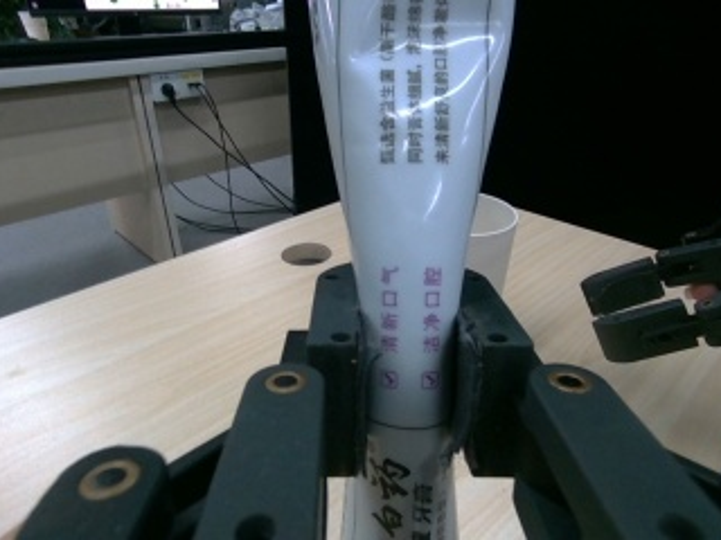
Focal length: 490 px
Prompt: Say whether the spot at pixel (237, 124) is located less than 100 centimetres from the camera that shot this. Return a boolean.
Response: false

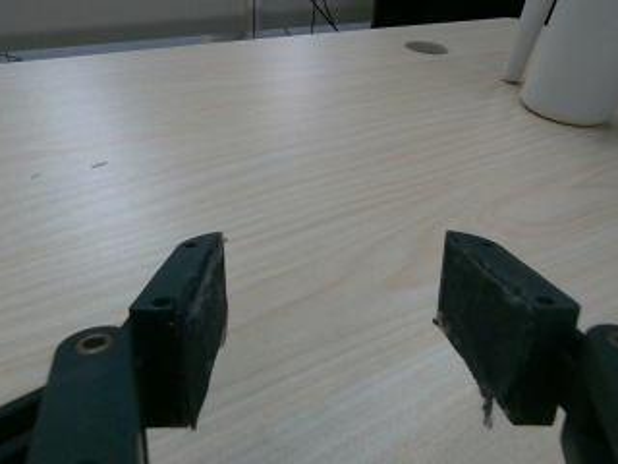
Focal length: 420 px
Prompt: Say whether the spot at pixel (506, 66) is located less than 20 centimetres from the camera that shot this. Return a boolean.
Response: false

